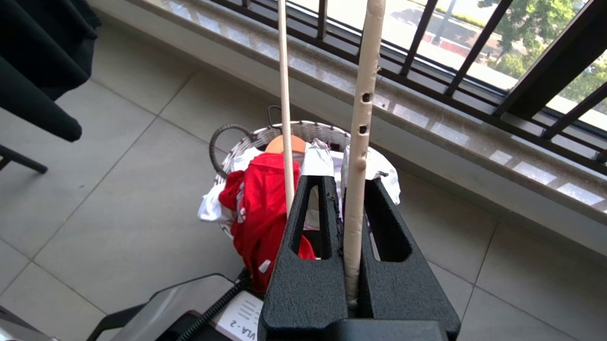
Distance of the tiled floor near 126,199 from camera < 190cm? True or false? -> True
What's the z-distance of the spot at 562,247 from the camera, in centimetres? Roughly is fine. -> Approx. 102cm
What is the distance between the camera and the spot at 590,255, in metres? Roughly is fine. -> Approx. 0.98m
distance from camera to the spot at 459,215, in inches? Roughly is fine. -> Approx. 43in
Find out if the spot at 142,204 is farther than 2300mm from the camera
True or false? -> False
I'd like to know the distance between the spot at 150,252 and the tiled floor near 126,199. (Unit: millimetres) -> Approx. 206mm
